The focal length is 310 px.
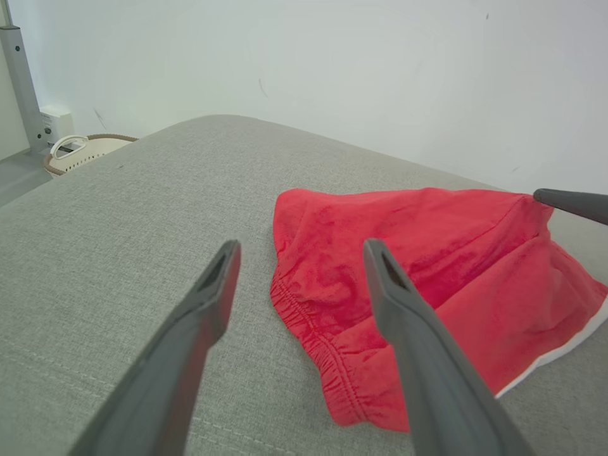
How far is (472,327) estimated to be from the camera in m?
0.190

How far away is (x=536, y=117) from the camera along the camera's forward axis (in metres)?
0.553

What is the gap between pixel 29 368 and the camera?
0.173 meters

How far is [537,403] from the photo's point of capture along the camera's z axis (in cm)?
19.3

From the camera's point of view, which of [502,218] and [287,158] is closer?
[502,218]

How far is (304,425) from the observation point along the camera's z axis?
0.169 m

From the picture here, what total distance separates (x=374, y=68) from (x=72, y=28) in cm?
68.5

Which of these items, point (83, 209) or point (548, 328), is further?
point (83, 209)

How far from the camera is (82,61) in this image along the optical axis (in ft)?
2.263

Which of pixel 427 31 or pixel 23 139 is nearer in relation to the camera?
pixel 427 31

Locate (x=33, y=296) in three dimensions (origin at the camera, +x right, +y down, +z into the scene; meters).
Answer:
(-0.179, 0.046, 0.195)

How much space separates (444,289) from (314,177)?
185 mm

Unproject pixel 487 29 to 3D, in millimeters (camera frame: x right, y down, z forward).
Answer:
(310, -335, 503)

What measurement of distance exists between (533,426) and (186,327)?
0.726 feet

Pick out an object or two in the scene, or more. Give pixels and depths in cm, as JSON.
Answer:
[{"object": "cloth", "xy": [437, 253], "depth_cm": 21.3}]

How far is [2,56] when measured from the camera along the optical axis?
612 mm

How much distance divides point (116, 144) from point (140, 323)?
0.734m

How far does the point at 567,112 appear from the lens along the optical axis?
53.7 cm
